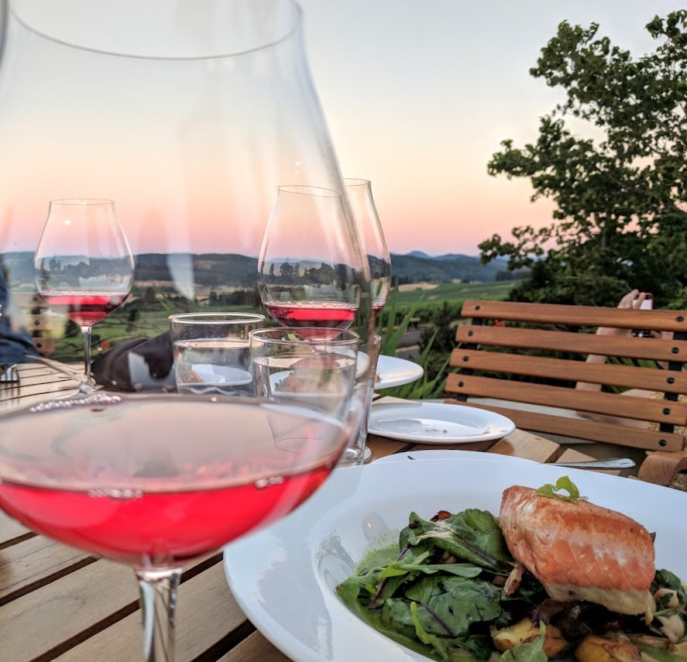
Depth ordering question: the empty white plate near (x=437, y=423) in front of the salmon fillet near (x=580, y=549) relative to the camera? -> nope
What's the z-distance of the roasted potato near (x=527, y=636) from the camera? No need to be exact. -> Roughly 48 centimeters from the viewpoint.
The spot at pixel (x=488, y=493) is how far from the camera? No need to be exact. -> The camera is 67 centimeters from the spot at pixel (x=488, y=493).
I want to know how far the spot at pixel (x=101, y=47) is from the camera. No need to be exact. -> Looks like 37 centimeters.
What's the depth of the spot at pixel (x=357, y=300) in this frame? No need to be exact. -> I'd say 41 centimeters.
So how far away from us is the spot at pixel (x=359, y=351) in this picture? No need to be exact. -> The depth is 40 centimeters.
how far is it the spot at pixel (x=101, y=47) to the roasted potato near (x=527, y=636)
No need to be exact. -> About 33 centimeters, straight-line.
